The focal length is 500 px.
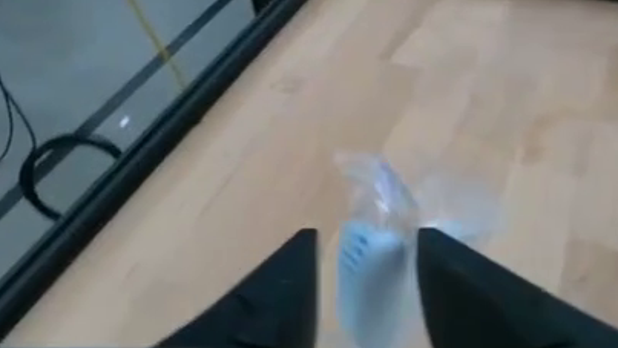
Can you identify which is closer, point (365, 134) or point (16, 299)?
point (16, 299)

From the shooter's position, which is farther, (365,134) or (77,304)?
(365,134)

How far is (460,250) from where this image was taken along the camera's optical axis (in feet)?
0.303

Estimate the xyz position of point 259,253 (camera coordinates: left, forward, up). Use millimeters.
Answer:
(32, 334, -53)

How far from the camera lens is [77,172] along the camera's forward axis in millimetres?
1589

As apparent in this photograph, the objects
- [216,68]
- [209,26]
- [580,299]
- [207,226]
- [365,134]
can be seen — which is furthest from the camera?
[209,26]

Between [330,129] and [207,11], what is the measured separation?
1.928 meters

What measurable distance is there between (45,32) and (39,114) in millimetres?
582

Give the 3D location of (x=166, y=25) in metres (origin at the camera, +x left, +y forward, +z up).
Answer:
(0.613, 2.126, 0.641)

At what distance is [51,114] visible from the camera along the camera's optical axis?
1.843 m

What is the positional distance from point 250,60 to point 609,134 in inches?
12.12

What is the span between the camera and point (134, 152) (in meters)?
0.392

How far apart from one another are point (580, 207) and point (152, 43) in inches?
78.59

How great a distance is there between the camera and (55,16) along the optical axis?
7.585 feet

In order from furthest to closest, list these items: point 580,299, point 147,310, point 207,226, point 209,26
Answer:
point 209,26 → point 207,226 → point 147,310 → point 580,299

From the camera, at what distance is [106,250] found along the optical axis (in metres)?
0.353

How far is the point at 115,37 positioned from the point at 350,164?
2.029 meters

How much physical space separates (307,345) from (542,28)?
1.473ft

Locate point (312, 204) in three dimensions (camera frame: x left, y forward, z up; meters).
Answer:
(-0.002, 0.354, -0.022)

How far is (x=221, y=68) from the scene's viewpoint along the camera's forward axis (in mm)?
448

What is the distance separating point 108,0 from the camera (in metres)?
2.335

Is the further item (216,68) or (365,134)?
(216,68)

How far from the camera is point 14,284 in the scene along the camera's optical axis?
12.71 inches
